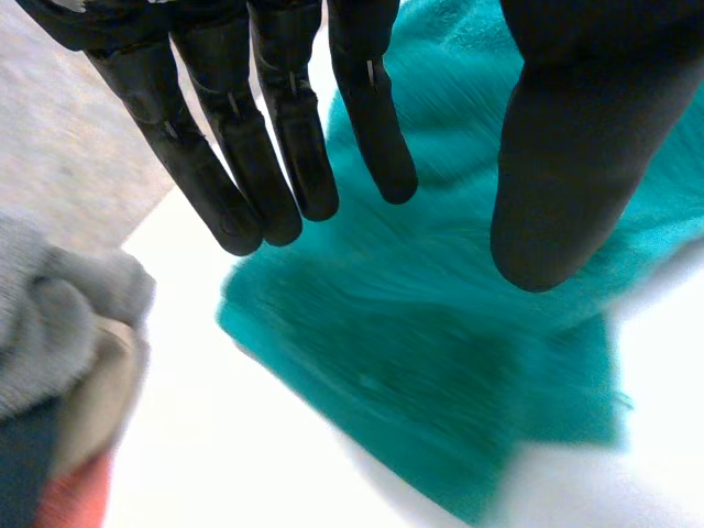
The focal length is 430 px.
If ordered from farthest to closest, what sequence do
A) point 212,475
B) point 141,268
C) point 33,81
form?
point 33,81 → point 141,268 → point 212,475

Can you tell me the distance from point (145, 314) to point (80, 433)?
4.78 inches

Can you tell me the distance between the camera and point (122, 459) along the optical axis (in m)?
0.244

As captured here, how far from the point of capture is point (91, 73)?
50.7 cm

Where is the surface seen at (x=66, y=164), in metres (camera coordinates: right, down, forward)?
(-0.336, -0.121, 0.502)

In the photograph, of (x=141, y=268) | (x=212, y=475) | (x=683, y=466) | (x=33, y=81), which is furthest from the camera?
(x=33, y=81)

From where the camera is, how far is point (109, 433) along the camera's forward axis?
0.833 ft

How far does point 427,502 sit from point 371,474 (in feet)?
0.079

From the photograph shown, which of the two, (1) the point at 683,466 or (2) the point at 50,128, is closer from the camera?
(1) the point at 683,466

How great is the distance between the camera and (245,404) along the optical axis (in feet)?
0.734

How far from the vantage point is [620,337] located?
14.3 cm

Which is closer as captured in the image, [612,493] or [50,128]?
[612,493]

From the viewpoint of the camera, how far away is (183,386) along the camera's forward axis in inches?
10.20

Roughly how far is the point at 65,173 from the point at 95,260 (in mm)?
279

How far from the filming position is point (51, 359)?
21.3cm

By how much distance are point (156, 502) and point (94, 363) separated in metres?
0.094

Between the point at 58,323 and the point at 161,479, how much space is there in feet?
0.326

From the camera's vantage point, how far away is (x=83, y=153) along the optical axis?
20.13 inches

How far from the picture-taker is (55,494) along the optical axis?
22.1 cm

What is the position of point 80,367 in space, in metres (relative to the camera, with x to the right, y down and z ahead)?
(-0.144, 0.053, 0.227)

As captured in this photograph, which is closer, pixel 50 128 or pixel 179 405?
pixel 179 405

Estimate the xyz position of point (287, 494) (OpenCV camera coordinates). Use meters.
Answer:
(-0.027, 0.094, 0.179)

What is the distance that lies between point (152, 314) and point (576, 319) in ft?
1.003
